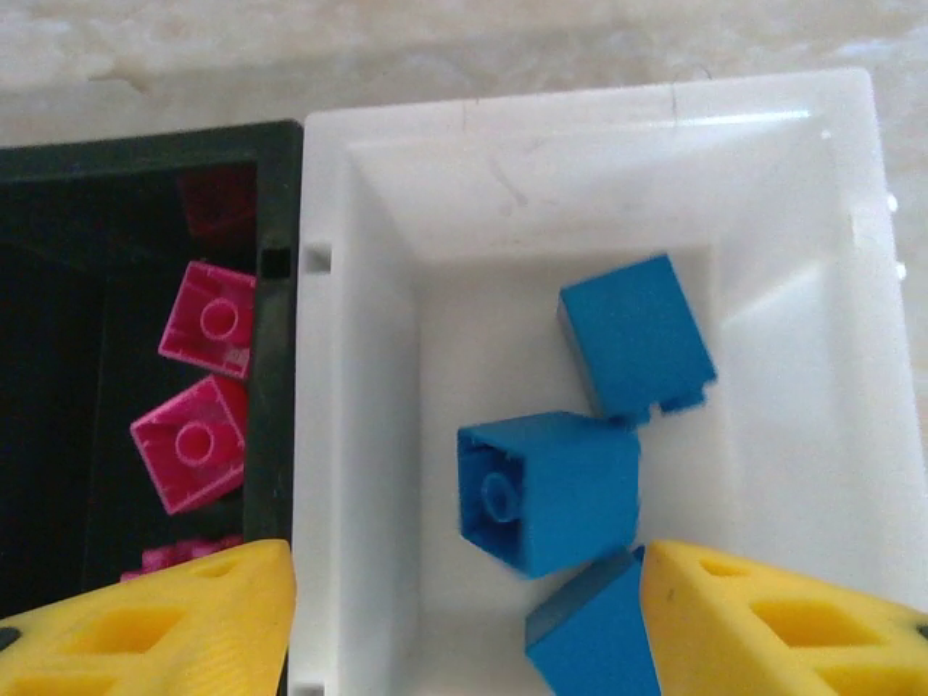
Query: Based on the image, should the gripper go left or right to approach the blue lego at (545, 479)?
Result: right
Query: Compared with the black container at (97, 245), which side is the blue lego at (545, 479) on in the image, left or right?
Result: right
Query: Pick the pink brick at (192, 438) as your reference: is the blue brick at (587, 645) to the left or to the right in the frame?
Result: right
Query: Going by the picture alone, is the black container at (97, 245) up or down from the blue brick at (587, 645)? One word.
Result: up
